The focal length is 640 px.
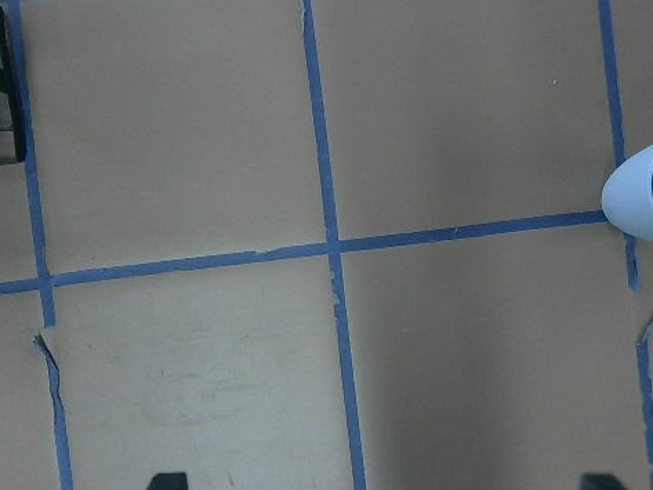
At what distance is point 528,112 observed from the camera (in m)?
0.526

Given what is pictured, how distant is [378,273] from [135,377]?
0.719 ft

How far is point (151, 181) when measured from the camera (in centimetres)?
53.2

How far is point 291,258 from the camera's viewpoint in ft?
1.735

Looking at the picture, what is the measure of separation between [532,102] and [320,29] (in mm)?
183

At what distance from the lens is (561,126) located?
20.67 inches

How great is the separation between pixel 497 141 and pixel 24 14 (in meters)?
0.405

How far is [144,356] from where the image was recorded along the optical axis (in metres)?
0.531

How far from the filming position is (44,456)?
1.740ft

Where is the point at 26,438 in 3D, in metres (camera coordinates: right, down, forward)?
(-0.250, 0.161, 0.531)

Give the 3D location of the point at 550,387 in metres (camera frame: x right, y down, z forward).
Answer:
(0.183, 0.117, 0.522)

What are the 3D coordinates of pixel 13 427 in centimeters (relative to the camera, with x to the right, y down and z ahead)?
(-26.1, 15.2, 53.1)

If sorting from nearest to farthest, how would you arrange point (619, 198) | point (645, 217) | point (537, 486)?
point (645, 217) → point (619, 198) → point (537, 486)

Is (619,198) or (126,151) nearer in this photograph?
(619,198)

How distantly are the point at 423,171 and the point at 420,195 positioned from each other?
0.064ft

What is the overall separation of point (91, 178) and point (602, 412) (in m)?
0.462

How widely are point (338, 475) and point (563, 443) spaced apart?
18.7 centimetres

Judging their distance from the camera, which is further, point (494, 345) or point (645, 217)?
point (494, 345)

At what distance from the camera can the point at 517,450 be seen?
522 millimetres

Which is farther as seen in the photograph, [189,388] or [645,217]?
[189,388]

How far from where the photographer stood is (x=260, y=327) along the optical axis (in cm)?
52.9

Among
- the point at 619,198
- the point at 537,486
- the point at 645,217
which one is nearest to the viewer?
the point at 645,217

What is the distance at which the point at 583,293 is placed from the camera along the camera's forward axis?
1.715 feet
